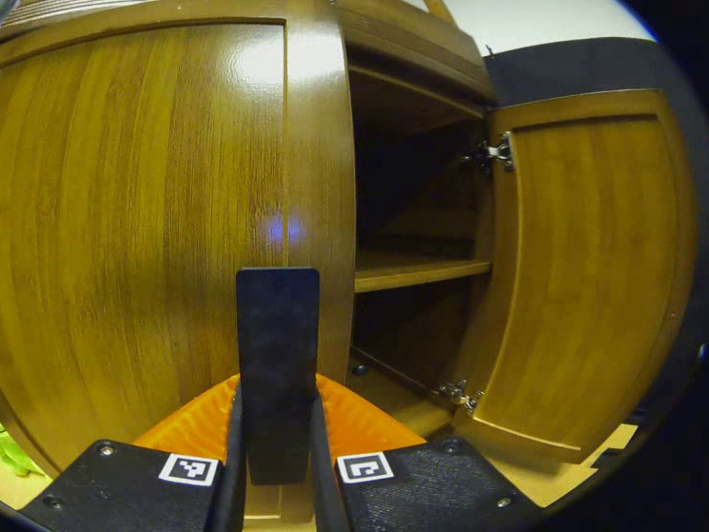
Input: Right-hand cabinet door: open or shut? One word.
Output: Open
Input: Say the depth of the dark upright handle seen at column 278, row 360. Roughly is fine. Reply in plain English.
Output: Maybe 110 millimetres.
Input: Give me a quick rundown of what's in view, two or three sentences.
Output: The gripper is in front of a brown wood cabinet, with a flat black upright piece between its orange fingers. The cabinet's left door is closed and the right one is swung open, showing a mostly bare, dark interior with a shelf. There's a dark surface and a pale wall behind it.
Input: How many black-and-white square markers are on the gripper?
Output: Two markers
